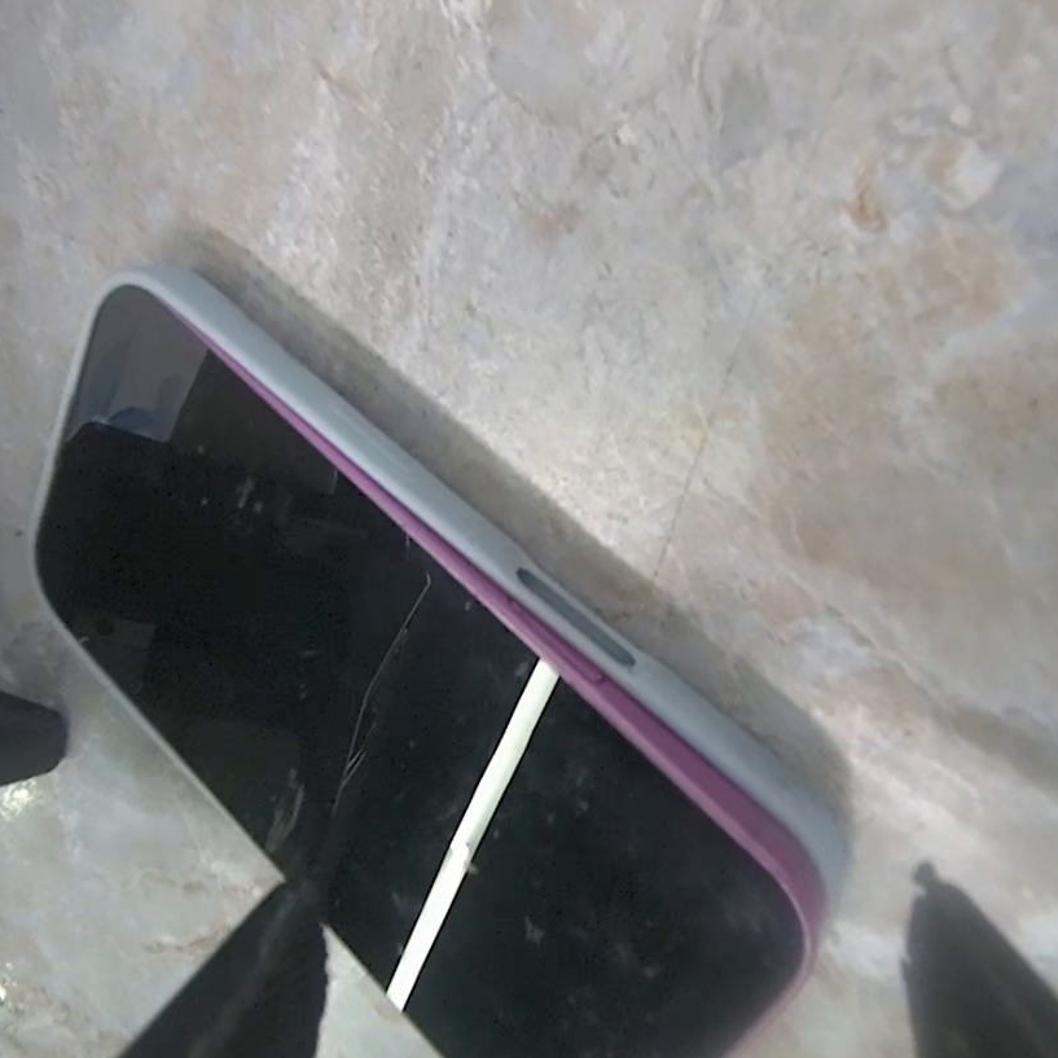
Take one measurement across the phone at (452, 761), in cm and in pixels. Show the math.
True span ≈ 14.6 cm
Opposite edges: (68, 391), (741, 1040)
Span in the image = √((741 - 68)² + (1040 - 391)²) = 935 px
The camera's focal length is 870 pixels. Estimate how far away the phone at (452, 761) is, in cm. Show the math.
Distance from the camera = focal length × true span / span in the image = 870 × 14.6 / 935 = 13.6 cm
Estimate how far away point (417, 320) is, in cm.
13.8
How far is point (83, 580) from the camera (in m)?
0.16
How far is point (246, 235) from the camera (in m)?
0.15
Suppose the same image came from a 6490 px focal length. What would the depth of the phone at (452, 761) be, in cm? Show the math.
Distance from the camera = focal length × true span / span in the image = 6490 × 14.6 / 935 = 101.3 cm
